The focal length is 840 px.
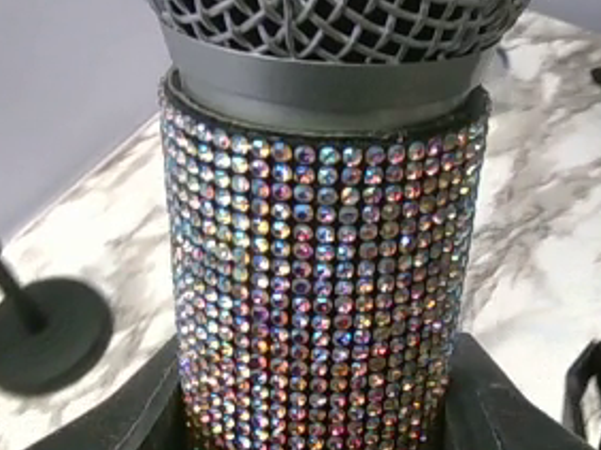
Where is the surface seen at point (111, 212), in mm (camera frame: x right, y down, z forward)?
(-172, -11, 783)

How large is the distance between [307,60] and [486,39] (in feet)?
0.06

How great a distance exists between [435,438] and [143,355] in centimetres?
58.7

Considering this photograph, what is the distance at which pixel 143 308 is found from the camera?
0.70 m

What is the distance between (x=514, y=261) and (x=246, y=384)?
593 millimetres

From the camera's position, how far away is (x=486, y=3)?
7.6 cm

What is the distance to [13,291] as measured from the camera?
0.65 metres

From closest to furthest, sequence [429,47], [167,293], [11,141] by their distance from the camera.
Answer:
1. [429,47]
2. [167,293]
3. [11,141]

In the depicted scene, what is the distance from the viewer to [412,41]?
76 mm

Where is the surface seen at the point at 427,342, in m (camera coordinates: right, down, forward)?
(0.015, 0.014, 0.098)

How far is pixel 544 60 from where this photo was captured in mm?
809

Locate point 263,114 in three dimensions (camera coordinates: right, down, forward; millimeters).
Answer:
(-4, -11, 84)

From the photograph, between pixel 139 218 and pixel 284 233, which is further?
pixel 139 218

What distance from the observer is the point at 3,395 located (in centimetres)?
67.2

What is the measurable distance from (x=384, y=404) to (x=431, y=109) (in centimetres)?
3.6

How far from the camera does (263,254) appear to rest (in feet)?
0.29

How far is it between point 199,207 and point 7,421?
0.62 m

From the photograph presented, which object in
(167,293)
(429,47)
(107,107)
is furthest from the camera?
(107,107)

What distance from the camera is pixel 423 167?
0.279ft

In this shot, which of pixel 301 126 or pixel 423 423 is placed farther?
pixel 423 423

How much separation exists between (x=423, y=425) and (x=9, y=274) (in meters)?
0.58

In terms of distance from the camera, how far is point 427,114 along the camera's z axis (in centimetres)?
8.4

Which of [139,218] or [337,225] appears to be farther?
[139,218]
